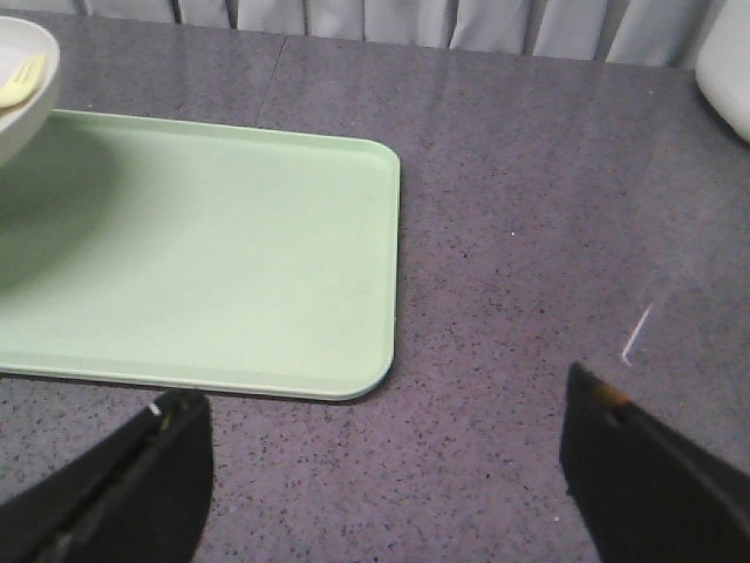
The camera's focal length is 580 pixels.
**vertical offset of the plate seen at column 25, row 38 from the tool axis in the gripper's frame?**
7.9 cm up

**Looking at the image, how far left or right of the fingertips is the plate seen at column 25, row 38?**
25.3 cm to the left

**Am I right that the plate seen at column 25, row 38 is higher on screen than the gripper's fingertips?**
Yes

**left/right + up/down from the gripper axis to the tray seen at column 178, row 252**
13.9 cm to the left, 6.1 cm down

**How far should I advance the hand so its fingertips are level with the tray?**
Approx. 28.3 cm

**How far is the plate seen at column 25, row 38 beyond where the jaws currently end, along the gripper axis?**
Approx. 34.7 cm

